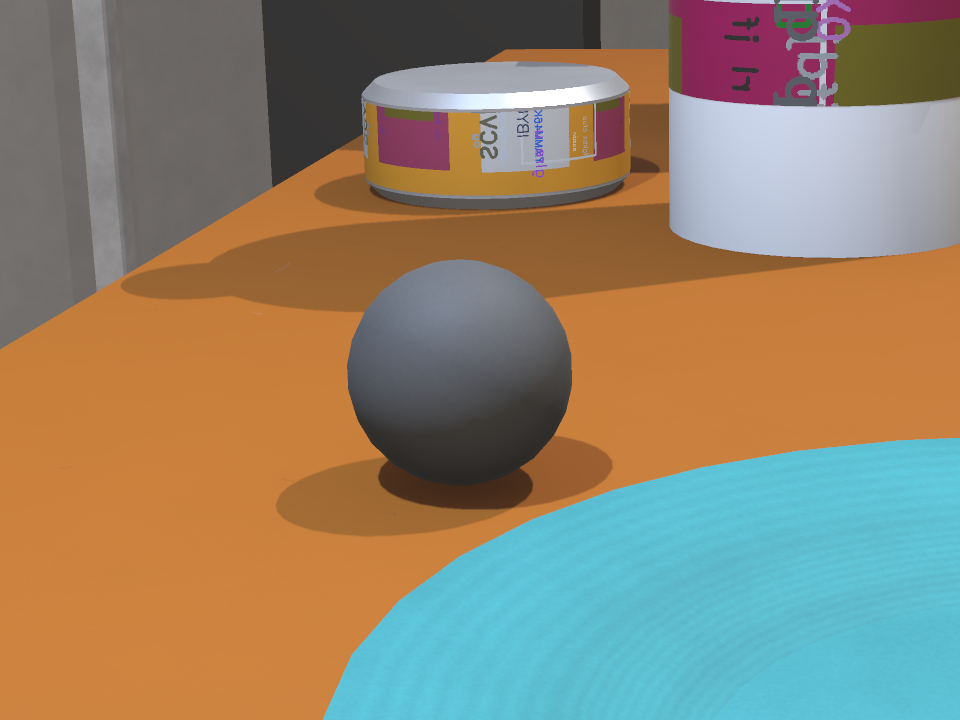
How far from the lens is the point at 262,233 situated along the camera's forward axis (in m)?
0.559

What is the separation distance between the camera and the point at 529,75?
0.611 m

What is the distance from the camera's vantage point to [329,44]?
7.231 feet

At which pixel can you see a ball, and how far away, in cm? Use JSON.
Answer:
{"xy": [459, 372], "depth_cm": 32.1}

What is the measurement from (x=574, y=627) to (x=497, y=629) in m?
0.011

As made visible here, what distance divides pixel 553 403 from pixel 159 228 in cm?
281.1

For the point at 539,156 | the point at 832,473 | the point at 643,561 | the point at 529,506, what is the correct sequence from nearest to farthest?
the point at 643,561 < the point at 832,473 < the point at 529,506 < the point at 539,156

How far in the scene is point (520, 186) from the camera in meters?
0.578

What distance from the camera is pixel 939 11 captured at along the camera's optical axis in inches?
19.51

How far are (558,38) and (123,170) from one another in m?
0.919

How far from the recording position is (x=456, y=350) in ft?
1.054

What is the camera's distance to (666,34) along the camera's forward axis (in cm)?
405.4

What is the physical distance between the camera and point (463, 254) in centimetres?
52.4

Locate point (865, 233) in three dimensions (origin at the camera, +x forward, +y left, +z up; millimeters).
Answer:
(506, -101, 33)

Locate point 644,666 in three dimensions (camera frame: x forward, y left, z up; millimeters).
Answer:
(249, -21, -40)

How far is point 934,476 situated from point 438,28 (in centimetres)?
191.3

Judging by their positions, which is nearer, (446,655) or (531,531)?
(446,655)

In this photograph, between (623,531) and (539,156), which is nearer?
(623,531)
